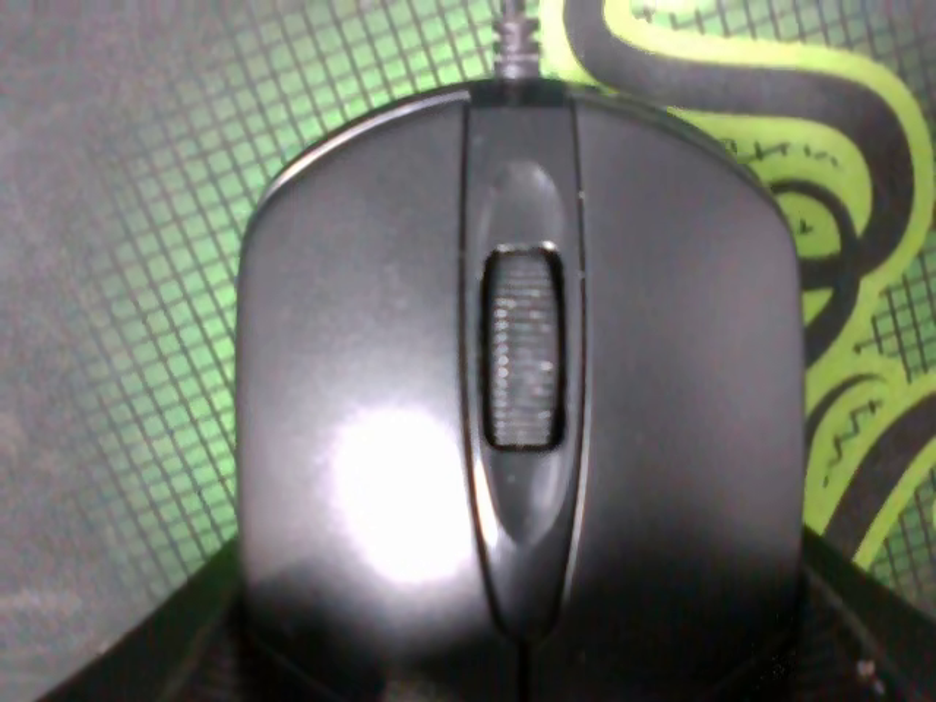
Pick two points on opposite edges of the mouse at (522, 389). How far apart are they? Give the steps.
True span ~ 6.0 cm
Edge pixels: (236, 389), (802, 389)
Span in pixels = 802 - 236 = 566 px
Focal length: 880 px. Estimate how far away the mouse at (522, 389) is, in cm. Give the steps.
Depth = focal length * true span / span in pixels = 880 * 6.0 / 566 = 9.3 cm
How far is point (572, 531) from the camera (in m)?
0.089
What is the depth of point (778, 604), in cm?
9.4
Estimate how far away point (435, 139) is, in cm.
9.0
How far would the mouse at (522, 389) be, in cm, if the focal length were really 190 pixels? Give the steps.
Depth = focal length * true span / span in pixels = 190 * 6.0 / 566 = 2.0 cm
